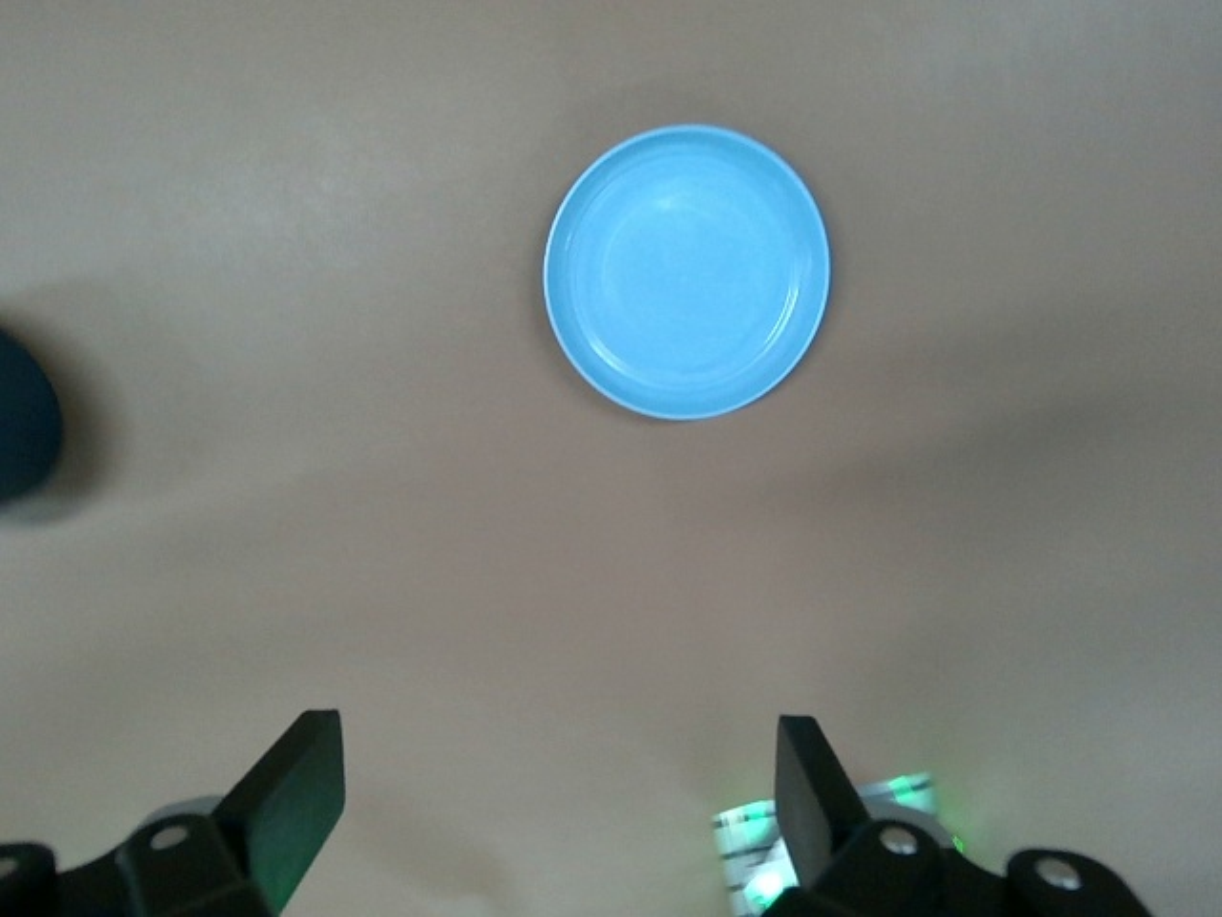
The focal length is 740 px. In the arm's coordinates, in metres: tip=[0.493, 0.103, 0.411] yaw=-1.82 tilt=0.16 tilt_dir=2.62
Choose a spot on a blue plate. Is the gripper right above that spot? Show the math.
Blue plate: at (684, 262)
Where the gripper would land: (618, 398)
Offset right in the image ≈ 0.048 m
Offset up in the image ≈ 0.096 m
Image right, in the arm's axes = (cos(yaw), sin(yaw)) = (cos(-1.82), sin(-1.82)) = (-0.247, -0.969)
Image up, in the arm's axes = (-sin(yaw), cos(yaw)) = (0.969, -0.247)
Move = offset right * image right + offset up * image up = 0.048 * (-0.247, -0.969) + 0.096 * (0.969, -0.247) = (0.081, -0.070) m
Goal = tip + move = (0.493, 0.103) + (0.081, -0.070) = (0.574, 0.033) m
Distance to move = sqrt(0.081^2 + (-0.070)^2) = 0.107 m
Lined up (within 0.02 m)? 0.107 >= 0.02, so no
